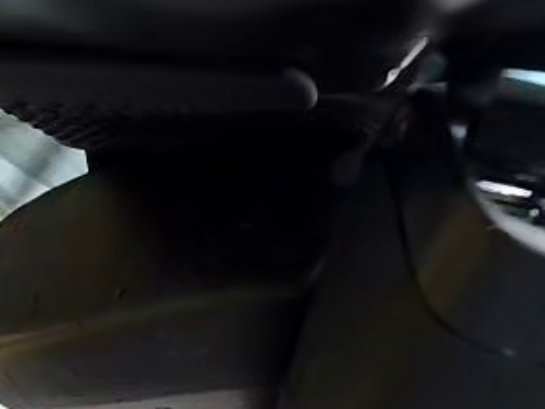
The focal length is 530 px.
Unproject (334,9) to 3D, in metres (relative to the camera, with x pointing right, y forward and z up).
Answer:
(0.006, 0.053, 0.018)

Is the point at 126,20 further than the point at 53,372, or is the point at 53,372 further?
the point at 53,372

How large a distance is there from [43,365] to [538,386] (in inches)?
3.56

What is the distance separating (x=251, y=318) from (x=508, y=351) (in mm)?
39

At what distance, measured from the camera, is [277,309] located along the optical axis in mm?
81

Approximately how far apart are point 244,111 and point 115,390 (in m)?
0.062

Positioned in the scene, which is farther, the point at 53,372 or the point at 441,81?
the point at 53,372

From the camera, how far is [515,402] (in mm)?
61

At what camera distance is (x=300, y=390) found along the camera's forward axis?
0.255 feet

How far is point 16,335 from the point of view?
10.7 cm

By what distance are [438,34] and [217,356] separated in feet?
0.196

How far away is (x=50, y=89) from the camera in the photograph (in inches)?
2.42

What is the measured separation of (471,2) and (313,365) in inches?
1.90

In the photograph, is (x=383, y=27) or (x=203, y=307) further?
(x=203, y=307)

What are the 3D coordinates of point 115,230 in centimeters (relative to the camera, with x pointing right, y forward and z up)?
(-3.0, 10.2, -0.5)

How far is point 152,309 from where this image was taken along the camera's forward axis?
8.8 cm

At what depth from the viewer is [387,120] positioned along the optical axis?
7.0 centimetres

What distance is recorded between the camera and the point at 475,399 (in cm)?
6.2

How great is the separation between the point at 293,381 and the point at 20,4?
6.1cm

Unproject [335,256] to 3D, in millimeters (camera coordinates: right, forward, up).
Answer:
(8, 71, -7)

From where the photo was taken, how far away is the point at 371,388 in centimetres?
6.5
